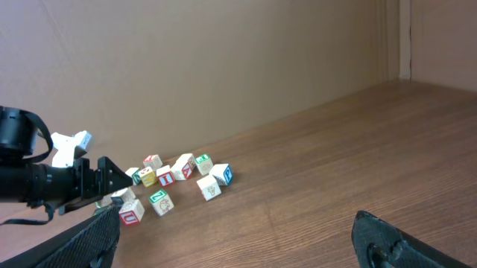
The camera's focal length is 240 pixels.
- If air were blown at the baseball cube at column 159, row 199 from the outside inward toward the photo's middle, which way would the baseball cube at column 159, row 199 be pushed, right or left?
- Right
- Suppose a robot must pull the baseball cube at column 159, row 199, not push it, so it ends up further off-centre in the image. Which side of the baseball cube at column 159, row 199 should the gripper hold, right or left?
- Left
